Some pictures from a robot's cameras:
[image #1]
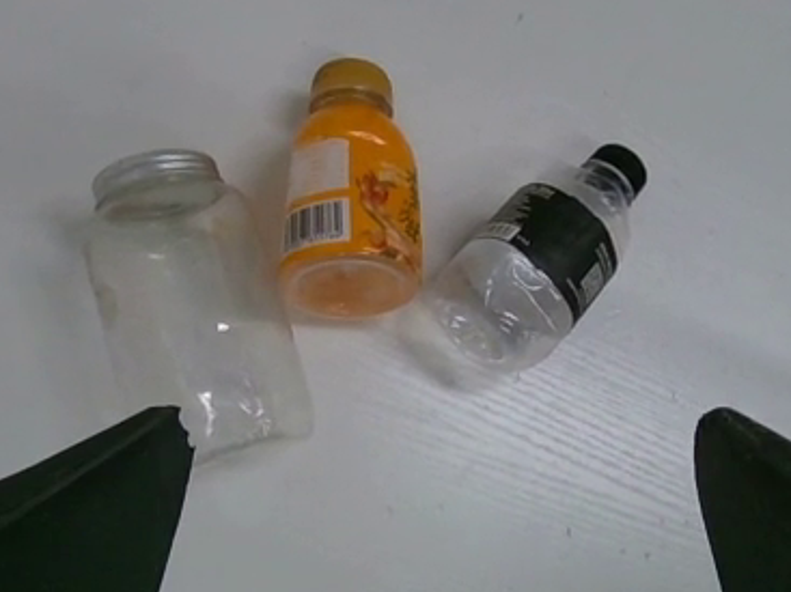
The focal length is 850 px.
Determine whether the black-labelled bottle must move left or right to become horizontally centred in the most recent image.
left
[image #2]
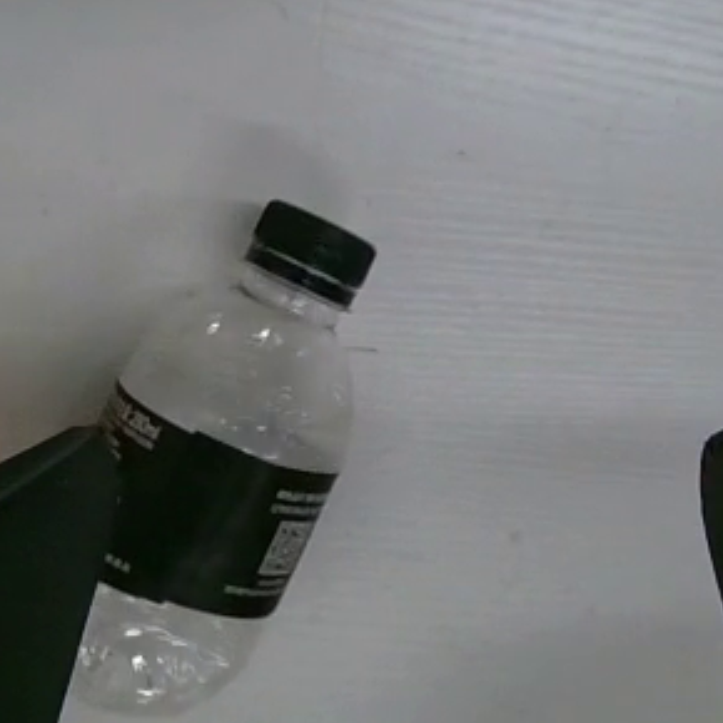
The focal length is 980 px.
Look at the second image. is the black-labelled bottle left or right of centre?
left
